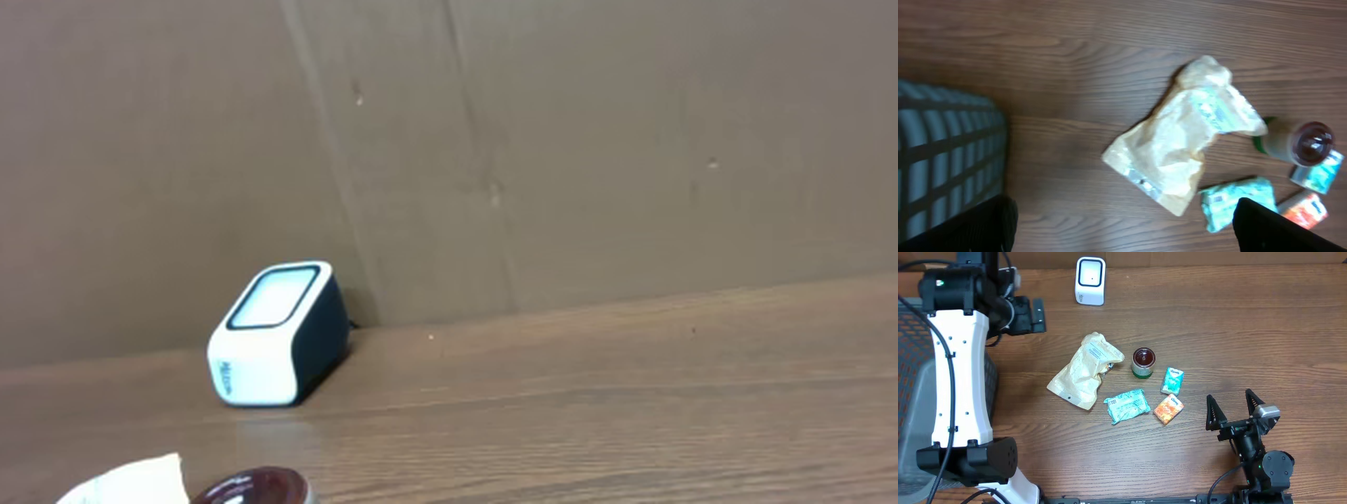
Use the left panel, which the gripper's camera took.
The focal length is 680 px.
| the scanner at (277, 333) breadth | 11.7 cm |
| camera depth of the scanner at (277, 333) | 57.1 cm |
